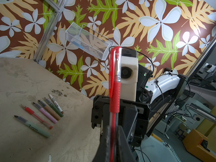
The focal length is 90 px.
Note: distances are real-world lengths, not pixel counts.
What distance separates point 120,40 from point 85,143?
59.8 cm

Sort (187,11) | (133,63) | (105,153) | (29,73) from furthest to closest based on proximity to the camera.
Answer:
(187,11), (29,73), (133,63), (105,153)

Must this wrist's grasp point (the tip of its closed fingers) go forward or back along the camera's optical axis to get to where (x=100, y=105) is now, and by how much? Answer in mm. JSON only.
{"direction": "forward", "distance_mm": 61}

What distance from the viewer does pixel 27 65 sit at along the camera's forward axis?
0.574 metres

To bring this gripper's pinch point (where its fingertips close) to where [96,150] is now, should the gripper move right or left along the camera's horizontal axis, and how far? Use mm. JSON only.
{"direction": "left", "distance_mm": 50}

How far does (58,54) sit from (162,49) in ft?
2.530

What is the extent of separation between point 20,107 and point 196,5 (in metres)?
1.053

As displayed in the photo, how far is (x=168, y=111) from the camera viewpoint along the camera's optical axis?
63.9 cm

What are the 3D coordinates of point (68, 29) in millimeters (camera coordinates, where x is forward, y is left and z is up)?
(552, 232, 286)

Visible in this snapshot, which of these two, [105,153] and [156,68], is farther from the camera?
[156,68]

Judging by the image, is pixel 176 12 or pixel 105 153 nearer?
pixel 105 153

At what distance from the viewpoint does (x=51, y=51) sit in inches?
28.92

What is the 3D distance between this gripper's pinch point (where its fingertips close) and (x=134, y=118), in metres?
0.046

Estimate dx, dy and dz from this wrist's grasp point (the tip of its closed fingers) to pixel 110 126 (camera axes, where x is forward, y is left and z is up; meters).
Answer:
(-0.005, 0.002, 0.008)

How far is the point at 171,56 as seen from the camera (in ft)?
2.016

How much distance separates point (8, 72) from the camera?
446mm

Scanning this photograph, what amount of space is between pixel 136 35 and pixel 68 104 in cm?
59.7

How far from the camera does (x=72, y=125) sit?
39.2 centimetres

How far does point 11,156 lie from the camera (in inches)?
8.91

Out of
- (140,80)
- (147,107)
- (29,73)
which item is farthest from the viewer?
(29,73)

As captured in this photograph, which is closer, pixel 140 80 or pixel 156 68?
pixel 140 80

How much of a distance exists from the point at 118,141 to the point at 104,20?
2.364ft

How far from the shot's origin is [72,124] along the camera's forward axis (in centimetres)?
40.1

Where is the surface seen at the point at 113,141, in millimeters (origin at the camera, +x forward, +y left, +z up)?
(83, -5, -51)

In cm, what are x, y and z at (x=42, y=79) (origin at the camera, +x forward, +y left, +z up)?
(54.5, 37.3, 0.9)

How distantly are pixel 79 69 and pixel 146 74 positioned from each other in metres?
0.604

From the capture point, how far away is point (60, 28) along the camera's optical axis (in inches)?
27.45
